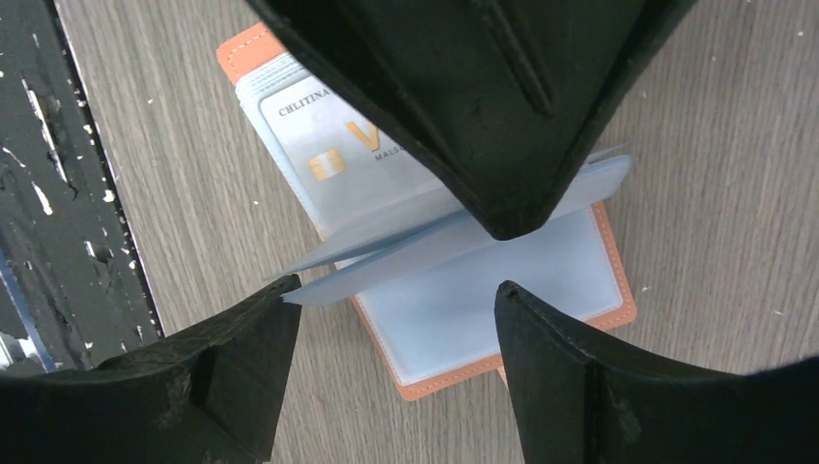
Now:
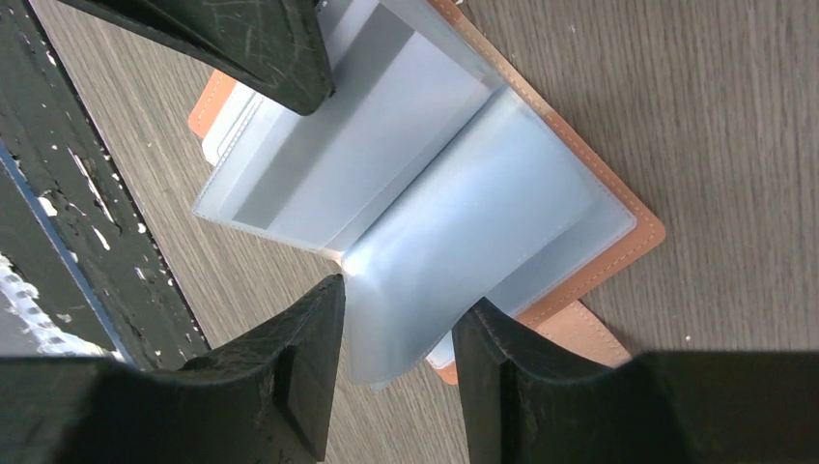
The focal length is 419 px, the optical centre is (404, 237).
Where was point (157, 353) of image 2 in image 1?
[88, 345]
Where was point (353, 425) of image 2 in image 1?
[322, 438]
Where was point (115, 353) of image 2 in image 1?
[24, 341]
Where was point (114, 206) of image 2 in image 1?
[74, 163]
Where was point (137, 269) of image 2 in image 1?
[87, 243]
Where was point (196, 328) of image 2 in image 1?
[153, 320]
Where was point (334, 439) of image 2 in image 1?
[297, 452]
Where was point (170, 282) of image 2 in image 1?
[132, 265]
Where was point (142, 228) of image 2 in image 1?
[110, 196]
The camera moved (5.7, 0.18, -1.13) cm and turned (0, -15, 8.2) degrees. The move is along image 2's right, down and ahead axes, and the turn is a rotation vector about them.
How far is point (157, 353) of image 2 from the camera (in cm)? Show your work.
Match in image 1: (88, 345)
Lens distortion: small
Corrected for the turn = (88, 345) rotated by (0, 15, -8.2) degrees = (249, 361)
Parallax in x = 249 - 157 = 92 px
Pixels from centre = 249 - 404 = -155 px
Depth = (focal length × move right - pixels from centre × move ahead) / parallax = (419 × 5.7 - (-155) × (-1.13)) / 92 = (2388.3 - 175.15) / 92 = 2213.15 / 92 = 24.1 cm
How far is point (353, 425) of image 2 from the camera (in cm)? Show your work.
Match in image 1: (322, 438)
Lens distortion: small
Corrected for the turn = (322, 438) rotated by (0, 15, -8.2) degrees = (462, 438)
Parallax in x = 462 - 353 = 109 px
Pixels from centre = 462 - 404 = 58 px
Depth = (focal length × move right - pixels from centre × move ahead) / parallax = (419 × 5.7 - 58 × (-1.13)) / 109 = (2388.3 - (-65.54)) / 109 = 2453.84 / 109 = 22.5 cm
